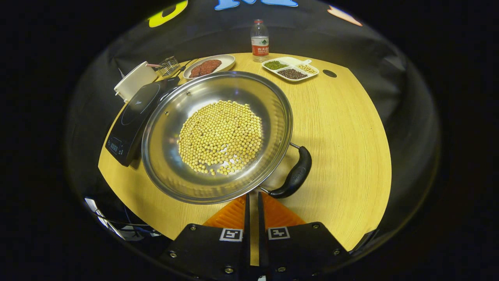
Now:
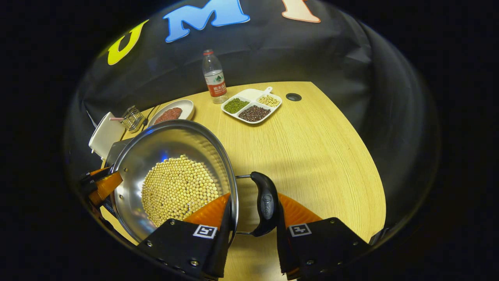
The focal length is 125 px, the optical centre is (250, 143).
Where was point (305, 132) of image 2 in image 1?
[335, 101]
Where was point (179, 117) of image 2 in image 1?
[218, 67]
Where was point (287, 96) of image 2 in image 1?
[324, 71]
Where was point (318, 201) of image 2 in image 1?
[336, 161]
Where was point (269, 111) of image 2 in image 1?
[306, 75]
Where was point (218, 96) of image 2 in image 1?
[260, 56]
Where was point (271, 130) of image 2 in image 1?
[305, 89]
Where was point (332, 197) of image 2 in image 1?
[349, 162]
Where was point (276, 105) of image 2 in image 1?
[313, 73]
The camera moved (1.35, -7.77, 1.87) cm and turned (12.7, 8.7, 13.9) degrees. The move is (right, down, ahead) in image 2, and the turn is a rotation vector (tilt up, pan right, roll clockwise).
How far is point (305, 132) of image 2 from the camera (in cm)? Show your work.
Same point in image 1: (335, 101)
Lens distortion: too large to triangulate
Depth ~ 28.9 cm
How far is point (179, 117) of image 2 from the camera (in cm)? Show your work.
Same point in image 1: (218, 67)
Lens distortion: too large to triangulate
Depth ~ 39.9 cm
